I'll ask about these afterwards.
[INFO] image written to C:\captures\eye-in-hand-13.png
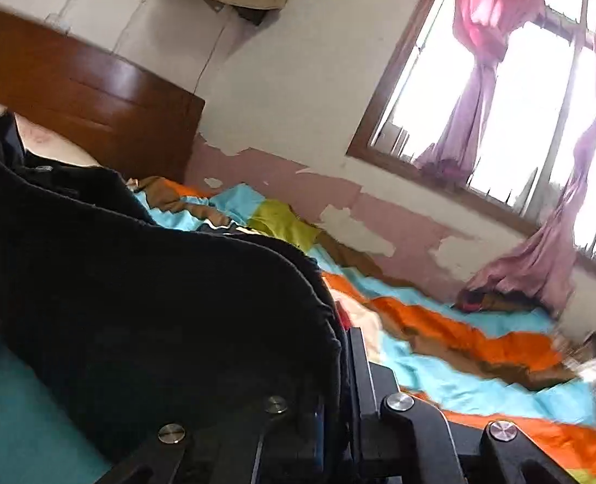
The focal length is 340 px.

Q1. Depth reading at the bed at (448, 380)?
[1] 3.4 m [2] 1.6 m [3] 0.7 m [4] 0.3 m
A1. 3

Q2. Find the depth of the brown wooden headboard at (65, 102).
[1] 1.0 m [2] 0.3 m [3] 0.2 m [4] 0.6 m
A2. 1

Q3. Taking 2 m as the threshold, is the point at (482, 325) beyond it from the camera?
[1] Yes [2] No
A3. 2

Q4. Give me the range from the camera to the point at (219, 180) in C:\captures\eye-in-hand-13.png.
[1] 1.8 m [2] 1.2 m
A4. 1

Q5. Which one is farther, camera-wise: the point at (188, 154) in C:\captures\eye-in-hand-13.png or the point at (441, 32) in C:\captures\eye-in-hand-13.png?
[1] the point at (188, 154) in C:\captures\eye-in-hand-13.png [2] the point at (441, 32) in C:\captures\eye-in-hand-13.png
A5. 1

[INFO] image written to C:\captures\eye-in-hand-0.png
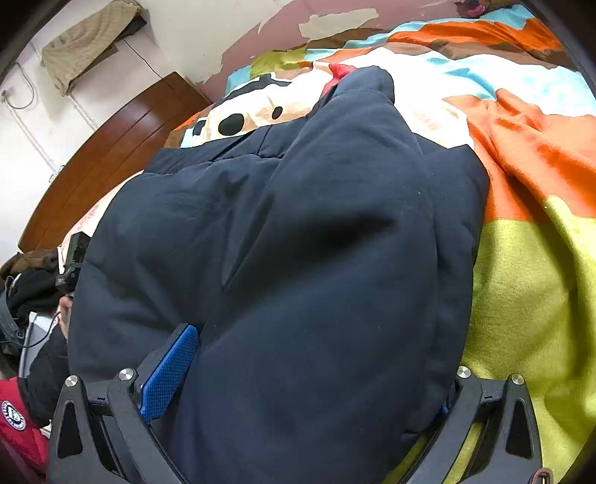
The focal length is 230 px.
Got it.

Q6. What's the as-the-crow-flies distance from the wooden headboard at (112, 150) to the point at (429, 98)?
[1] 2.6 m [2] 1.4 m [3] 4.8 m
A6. 2

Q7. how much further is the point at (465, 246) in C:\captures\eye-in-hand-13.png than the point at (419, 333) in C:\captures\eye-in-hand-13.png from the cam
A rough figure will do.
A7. 0.4 m.

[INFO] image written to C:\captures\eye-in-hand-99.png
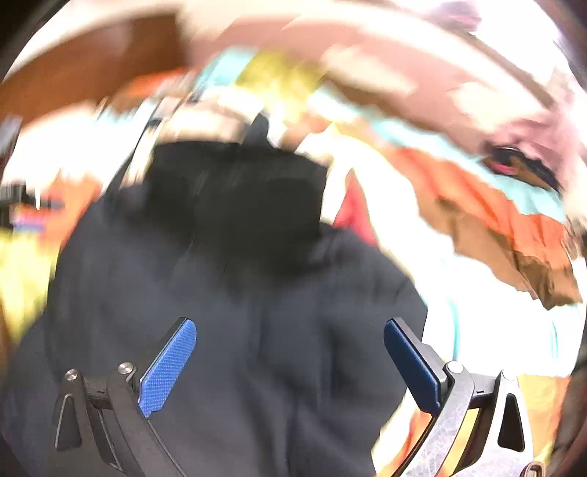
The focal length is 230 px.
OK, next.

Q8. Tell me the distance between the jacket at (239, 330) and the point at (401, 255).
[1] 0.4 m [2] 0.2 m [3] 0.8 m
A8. 2

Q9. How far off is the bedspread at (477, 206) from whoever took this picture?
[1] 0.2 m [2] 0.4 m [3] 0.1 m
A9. 2

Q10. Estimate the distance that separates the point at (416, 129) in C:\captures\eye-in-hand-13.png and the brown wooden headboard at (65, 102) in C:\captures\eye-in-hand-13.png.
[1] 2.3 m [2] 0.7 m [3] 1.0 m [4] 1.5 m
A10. 4

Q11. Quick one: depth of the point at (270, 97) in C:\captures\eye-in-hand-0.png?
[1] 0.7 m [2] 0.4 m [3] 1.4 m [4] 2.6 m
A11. 2

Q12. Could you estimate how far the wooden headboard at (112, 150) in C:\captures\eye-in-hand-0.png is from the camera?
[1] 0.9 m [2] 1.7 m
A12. 1

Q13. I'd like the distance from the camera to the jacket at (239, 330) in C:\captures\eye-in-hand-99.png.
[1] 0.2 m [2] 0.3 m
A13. 1

